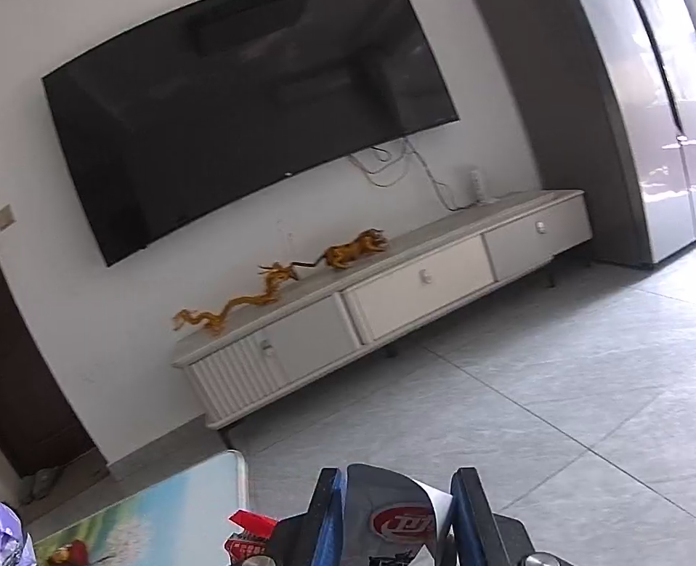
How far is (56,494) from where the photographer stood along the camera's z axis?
184.9 cm

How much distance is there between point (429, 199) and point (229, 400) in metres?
1.207

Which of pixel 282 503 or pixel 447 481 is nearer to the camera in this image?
pixel 447 481

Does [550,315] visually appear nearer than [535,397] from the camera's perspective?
No

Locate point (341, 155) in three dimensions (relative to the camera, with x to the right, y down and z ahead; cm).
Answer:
(-3.6, -53.0, 179.8)

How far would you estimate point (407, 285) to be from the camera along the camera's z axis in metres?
1.674

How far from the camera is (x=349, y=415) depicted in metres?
1.495

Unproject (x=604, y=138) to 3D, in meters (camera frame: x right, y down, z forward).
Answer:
(1.044, -0.666, 1.607)

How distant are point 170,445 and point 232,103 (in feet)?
4.730

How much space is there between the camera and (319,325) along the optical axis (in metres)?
1.598

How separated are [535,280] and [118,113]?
196.1 centimetres

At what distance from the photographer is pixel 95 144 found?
4.916ft

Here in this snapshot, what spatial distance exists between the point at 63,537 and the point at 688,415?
4.431ft

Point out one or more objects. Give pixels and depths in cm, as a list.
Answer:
- snack wrapper [386,543]: 10.1 cm

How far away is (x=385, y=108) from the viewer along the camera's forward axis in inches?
71.38

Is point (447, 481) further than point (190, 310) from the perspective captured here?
No

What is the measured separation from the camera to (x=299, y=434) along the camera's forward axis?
4.906 ft

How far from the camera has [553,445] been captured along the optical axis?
0.963 metres
